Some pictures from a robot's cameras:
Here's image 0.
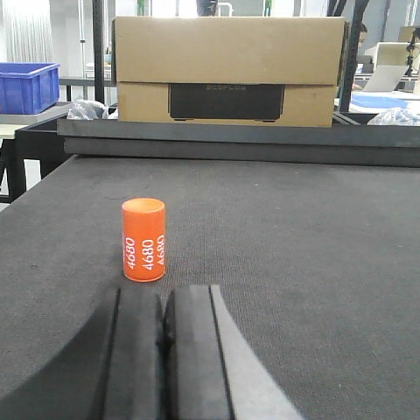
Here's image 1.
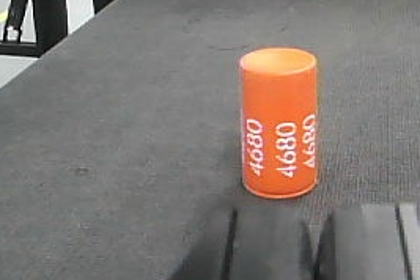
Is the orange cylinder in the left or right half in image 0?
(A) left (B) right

A

